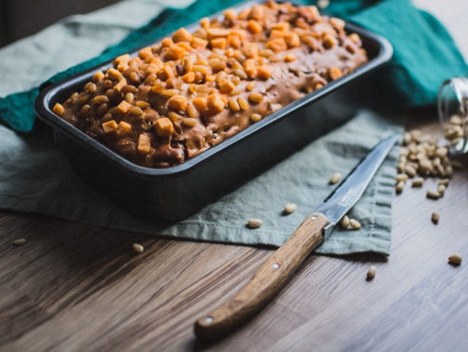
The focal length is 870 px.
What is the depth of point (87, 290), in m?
0.55
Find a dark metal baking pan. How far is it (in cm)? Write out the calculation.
Position in the image: (217, 159)
Endpoints: (79, 173), (391, 54)
Size in the image = sqrt((391 - 79)^2 + (173 - 54)^2) = 334 px
Real size ≈ 23.0 cm
Depth = focal length * real size / size in the image = 870 * 23.0 / 334 = 59.9 cm
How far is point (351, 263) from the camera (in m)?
0.58
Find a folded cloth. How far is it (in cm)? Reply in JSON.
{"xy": [347, 5], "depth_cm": 80.5}
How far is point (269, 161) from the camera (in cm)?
64.2
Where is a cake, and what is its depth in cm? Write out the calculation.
Position in the image: (212, 80)
Endpoints: (77, 127), (353, 33)
Size in the image = sqrt((353 - 77)^2 + (127 - 33)^2) = 292 px
Real size ≈ 20.9 cm
Depth = focal length * real size / size in the image = 870 * 20.9 / 292 = 62.3 cm
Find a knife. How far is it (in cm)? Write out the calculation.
Position in the image: (293, 249)
Endpoints: (207, 339), (398, 134)
Size in the image = sqrt((398 - 207)^2 + (339 - 134)^2) = 280 px
Real size ≈ 17.9 cm
Depth = focal length * real size / size in the image = 870 * 17.9 / 280 = 55.6 cm
